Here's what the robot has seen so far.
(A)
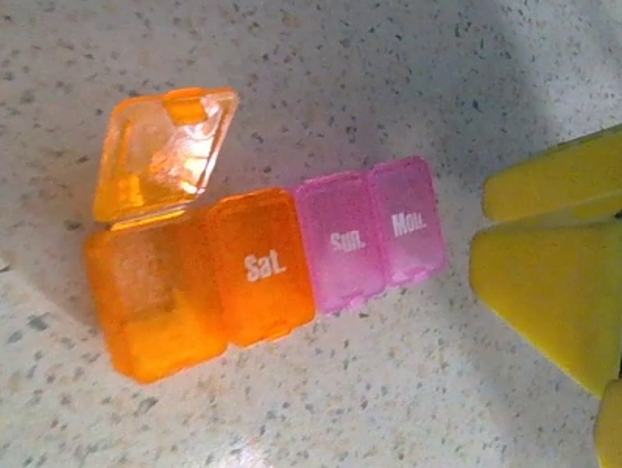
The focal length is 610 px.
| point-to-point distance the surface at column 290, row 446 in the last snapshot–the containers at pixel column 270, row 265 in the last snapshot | 6.7 cm |
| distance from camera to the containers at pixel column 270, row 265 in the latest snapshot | 16.8 cm |
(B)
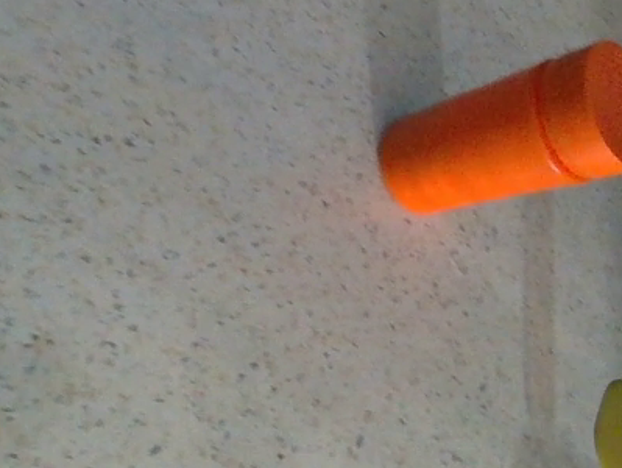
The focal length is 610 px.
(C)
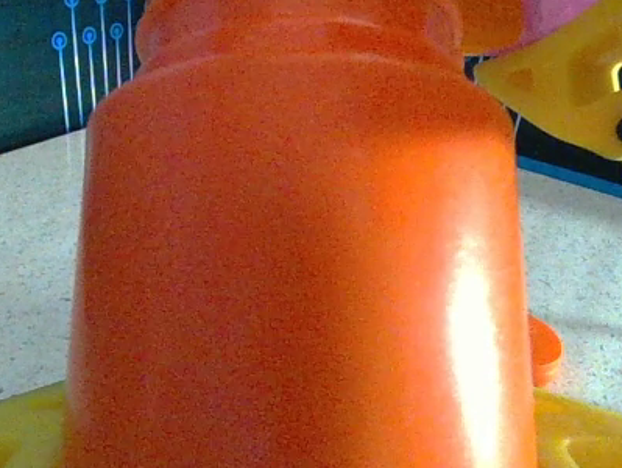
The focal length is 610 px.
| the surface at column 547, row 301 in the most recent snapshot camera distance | 42.4 cm |
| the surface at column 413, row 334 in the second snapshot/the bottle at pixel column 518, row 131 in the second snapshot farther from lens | the surface at column 413, row 334 in the second snapshot |
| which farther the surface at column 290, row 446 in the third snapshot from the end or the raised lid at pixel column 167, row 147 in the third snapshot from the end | the surface at column 290, row 446 in the third snapshot from the end |
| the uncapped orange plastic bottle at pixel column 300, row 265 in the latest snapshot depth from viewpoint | 5.2 cm |
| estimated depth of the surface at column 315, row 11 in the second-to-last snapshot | 28.9 cm |
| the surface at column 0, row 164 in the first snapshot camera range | 14.8 cm |
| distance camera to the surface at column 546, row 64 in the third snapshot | 10.2 cm |
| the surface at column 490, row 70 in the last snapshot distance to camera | 11.3 cm |
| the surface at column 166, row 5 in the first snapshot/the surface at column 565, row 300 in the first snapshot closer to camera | the surface at column 565, row 300 in the first snapshot |
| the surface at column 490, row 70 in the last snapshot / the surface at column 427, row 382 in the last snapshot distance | 7.7 cm |
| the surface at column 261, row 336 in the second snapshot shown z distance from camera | 25.3 cm |
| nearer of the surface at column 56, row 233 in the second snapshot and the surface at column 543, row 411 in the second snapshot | the surface at column 56, row 233 in the second snapshot |
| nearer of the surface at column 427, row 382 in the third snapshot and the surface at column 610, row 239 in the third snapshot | the surface at column 427, row 382 in the third snapshot |
